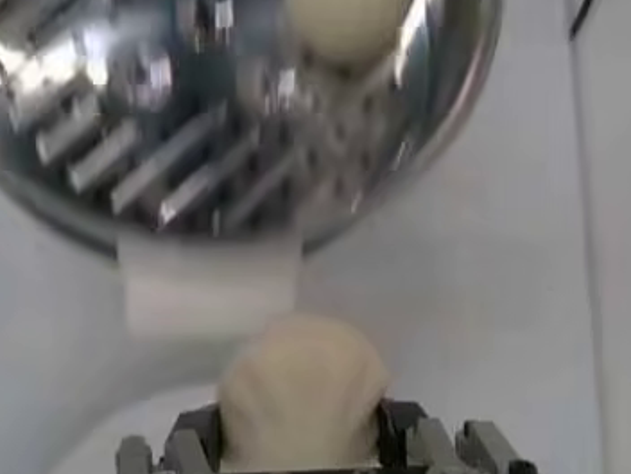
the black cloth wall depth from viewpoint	no black cloth wall in view
